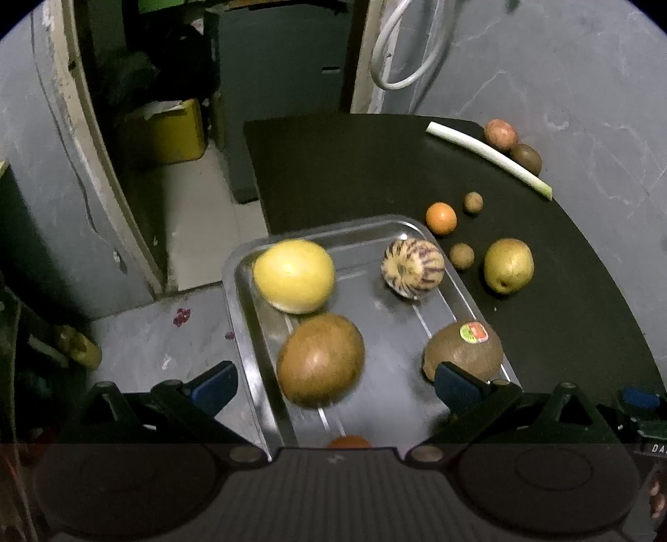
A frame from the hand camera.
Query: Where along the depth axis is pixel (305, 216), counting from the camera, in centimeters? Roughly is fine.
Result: 33 centimeters
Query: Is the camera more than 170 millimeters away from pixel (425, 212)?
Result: yes
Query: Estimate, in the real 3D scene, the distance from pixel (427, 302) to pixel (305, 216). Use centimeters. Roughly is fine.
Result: 16 centimeters
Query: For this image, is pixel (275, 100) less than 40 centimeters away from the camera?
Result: no
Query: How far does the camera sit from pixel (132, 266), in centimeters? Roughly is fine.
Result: 87 centimeters
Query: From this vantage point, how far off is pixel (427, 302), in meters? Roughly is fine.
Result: 0.29 meters
